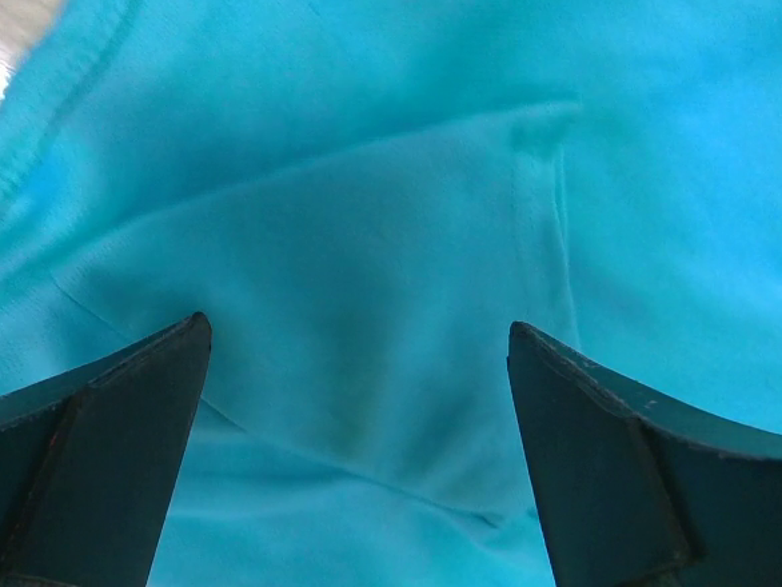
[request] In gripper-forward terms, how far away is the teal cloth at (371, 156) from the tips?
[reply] about 3.8 centimeters
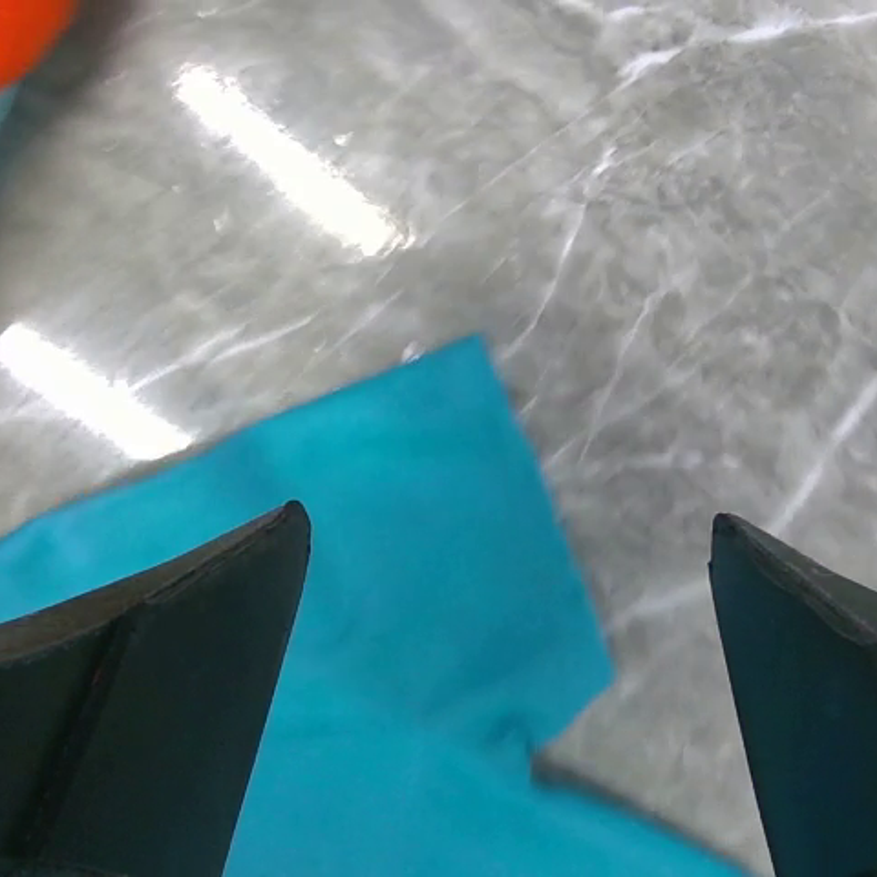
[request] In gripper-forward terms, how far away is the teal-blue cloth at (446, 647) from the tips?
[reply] about 2.3 centimeters
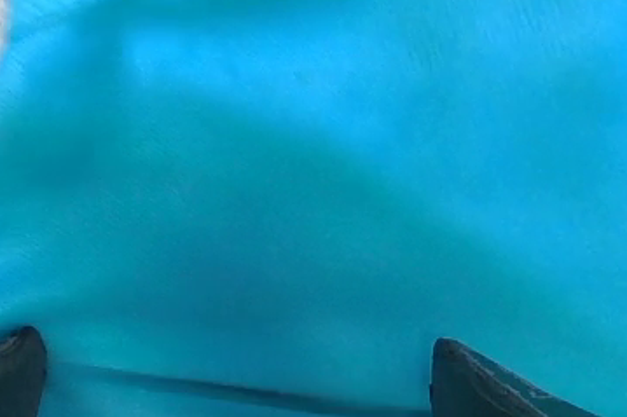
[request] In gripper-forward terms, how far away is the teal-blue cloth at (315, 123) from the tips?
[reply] about 3.9 centimeters
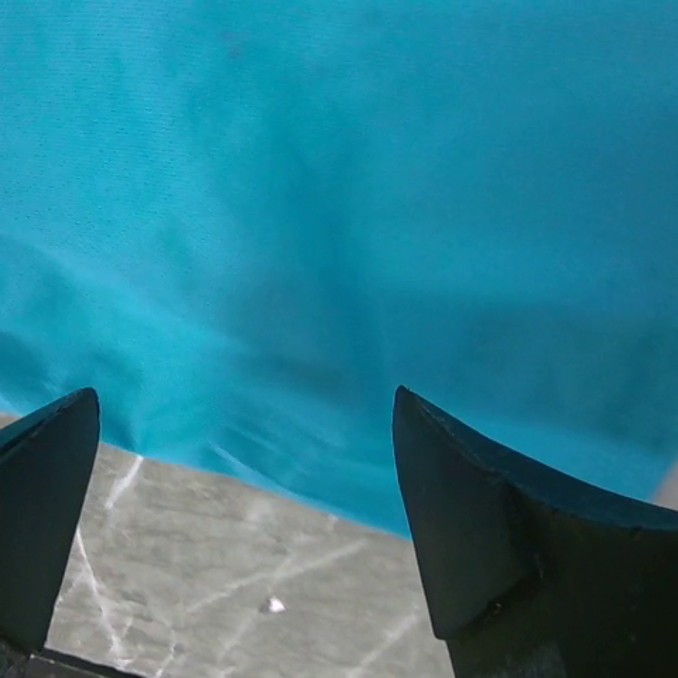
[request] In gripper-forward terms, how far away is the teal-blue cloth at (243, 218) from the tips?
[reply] about 5.7 centimeters
